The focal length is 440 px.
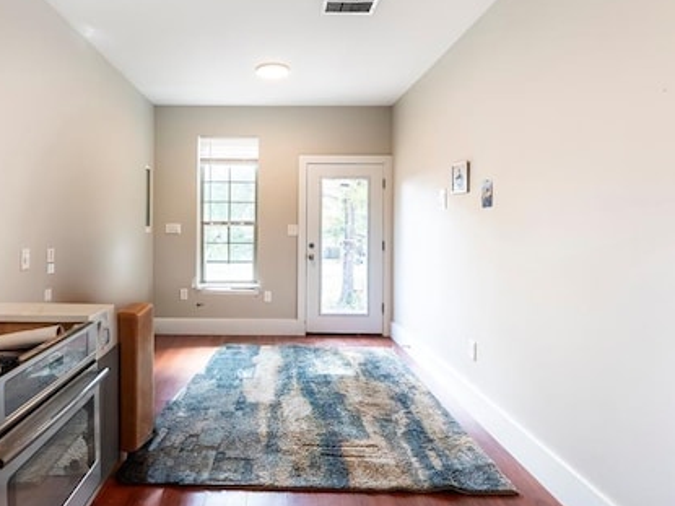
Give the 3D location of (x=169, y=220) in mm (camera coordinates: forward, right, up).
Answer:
(4573, -1870, 360)

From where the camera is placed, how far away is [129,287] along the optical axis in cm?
379

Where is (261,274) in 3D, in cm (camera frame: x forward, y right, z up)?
(479, -88, -23)

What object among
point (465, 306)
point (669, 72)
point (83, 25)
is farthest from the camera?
point (465, 306)

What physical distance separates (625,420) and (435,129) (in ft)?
8.00

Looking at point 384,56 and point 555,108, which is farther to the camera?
point 384,56

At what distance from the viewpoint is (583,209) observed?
200cm

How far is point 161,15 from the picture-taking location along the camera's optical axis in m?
2.42

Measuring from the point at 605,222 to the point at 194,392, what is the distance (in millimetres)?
2618

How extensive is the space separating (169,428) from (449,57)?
3.16 m

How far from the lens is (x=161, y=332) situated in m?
4.63

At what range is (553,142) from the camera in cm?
216

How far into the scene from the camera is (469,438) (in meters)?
2.72

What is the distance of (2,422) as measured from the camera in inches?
44.1

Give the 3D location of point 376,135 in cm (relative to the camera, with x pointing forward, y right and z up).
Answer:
(484, 39, 130)

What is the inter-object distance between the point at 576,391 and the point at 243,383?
215 centimetres

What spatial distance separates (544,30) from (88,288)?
10.2 ft

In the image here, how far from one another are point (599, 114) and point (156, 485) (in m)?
2.49

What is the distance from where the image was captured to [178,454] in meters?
2.28

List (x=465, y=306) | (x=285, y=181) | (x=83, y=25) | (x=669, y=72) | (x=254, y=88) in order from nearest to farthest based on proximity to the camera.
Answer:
1. (x=669, y=72)
2. (x=83, y=25)
3. (x=465, y=306)
4. (x=254, y=88)
5. (x=285, y=181)

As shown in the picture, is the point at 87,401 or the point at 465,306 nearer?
the point at 87,401

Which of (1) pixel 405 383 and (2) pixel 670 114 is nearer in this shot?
(2) pixel 670 114

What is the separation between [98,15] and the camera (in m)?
2.35
